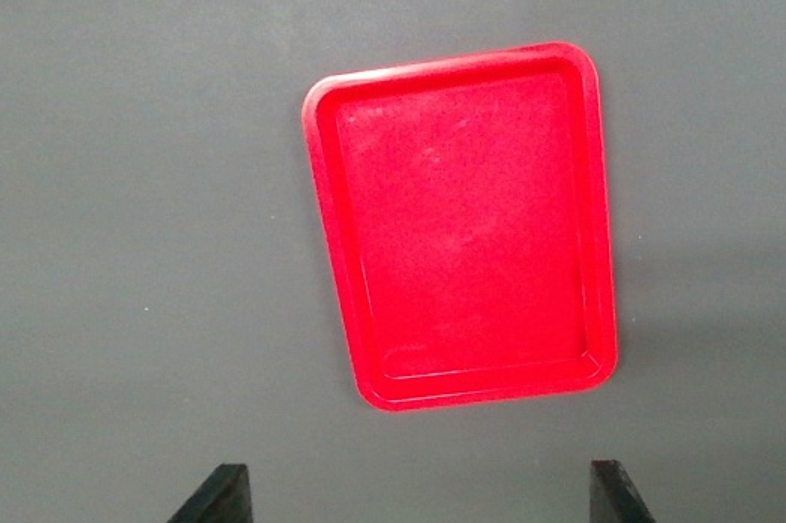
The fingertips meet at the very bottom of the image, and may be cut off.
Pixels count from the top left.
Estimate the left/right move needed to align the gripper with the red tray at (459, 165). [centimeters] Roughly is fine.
Right 1 centimeter

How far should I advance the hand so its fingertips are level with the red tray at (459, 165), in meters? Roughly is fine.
0.41 meters

